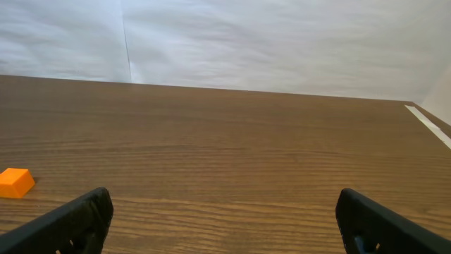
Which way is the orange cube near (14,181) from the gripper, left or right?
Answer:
left
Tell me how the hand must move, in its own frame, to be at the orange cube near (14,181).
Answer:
left 26.4 cm / down 11.8 cm / forward 14.1 cm
